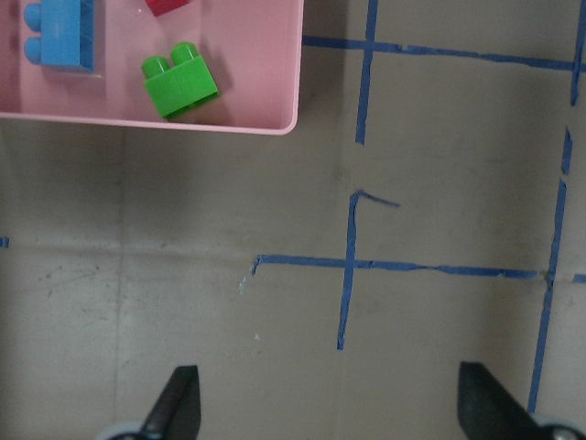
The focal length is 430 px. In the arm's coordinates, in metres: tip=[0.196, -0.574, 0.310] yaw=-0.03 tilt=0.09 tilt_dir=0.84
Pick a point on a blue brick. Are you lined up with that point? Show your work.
Blue brick: pixel (64, 22)
Going straight down, the gripper lands at: (290, 259)
Offset right in the picture ≈ -0.212 m
Offset up in the picture ≈ 0.241 m
Picture right, in the arm's axes = (cos(yaw), sin(yaw)) = (cos(-0.03), sin(-0.03)) = (1.000, -0.030)
Picture up, in the arm's axes = (-sin(yaw), cos(yaw)) = (0.030, 1.000)
Move = offset right × picture right + offset up × picture up = -0.212 × (1.000, -0.030) + 0.241 × (0.030, 1.000) = (-0.205, 0.247) m
New position = tip + move = (0.196, -0.574) + (-0.205, 0.247) = (-0.009, -0.327) m
Distance to move = √((-0.205)² + 0.247²) = 0.321 m
Lined up (within 0.02 m)? 0.321 ≥ 0.02, so no
